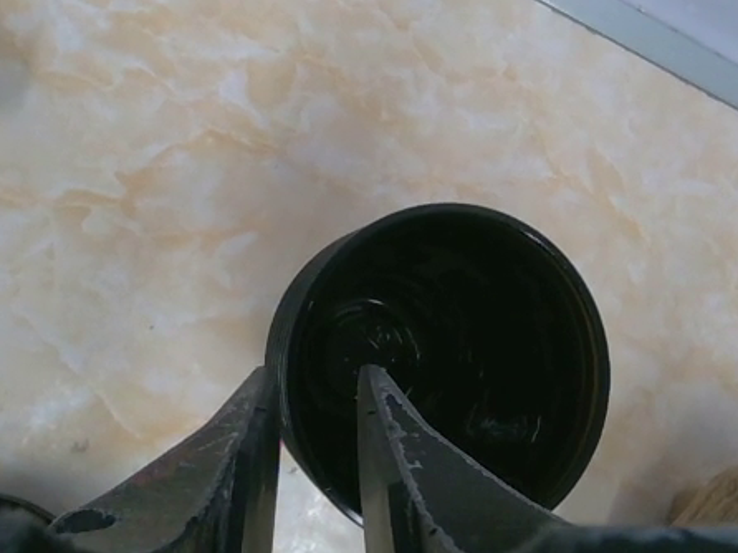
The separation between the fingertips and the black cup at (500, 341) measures 93 millimetres.
